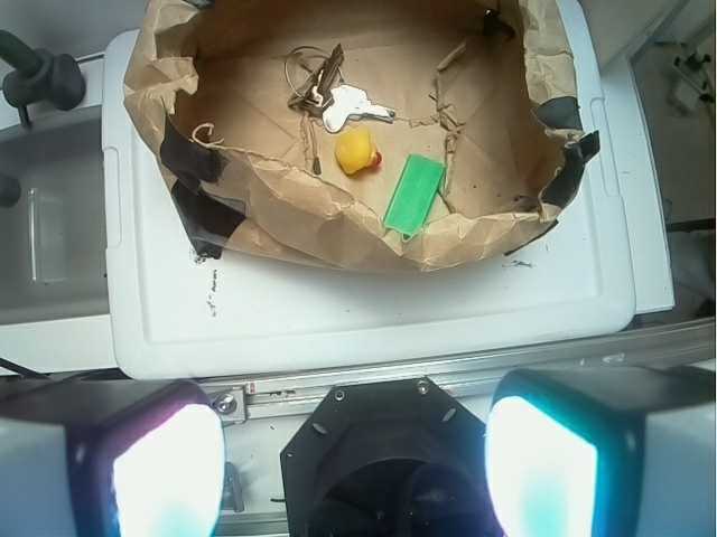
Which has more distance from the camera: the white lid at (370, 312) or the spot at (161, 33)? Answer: white lid at (370, 312)
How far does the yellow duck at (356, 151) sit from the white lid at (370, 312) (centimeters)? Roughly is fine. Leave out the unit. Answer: 12
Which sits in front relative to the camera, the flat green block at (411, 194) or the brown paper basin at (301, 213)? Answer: brown paper basin
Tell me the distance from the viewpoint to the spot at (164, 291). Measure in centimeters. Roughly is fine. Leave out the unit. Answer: 29
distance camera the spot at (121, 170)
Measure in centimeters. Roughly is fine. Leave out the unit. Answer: 30
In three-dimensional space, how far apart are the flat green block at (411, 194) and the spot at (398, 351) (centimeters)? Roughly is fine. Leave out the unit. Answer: 12
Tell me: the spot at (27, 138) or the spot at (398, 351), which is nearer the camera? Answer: spot at (398, 351)
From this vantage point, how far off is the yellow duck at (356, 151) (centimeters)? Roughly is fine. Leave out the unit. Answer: 27
